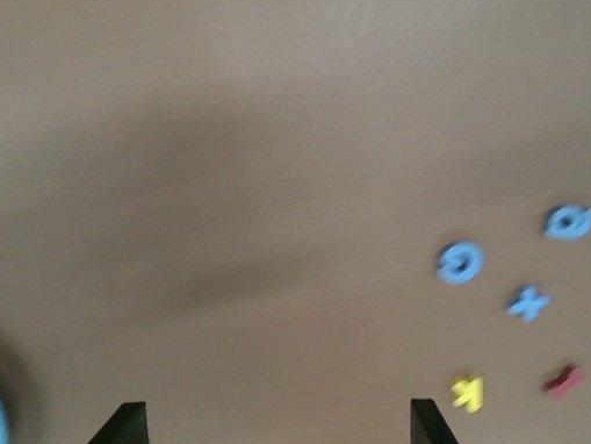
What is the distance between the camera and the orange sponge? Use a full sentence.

The camera can't see the orange sponge from here.

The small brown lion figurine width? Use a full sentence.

I can't tell, because I don't see any small brown lion figurine.

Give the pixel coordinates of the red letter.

column 562, row 378

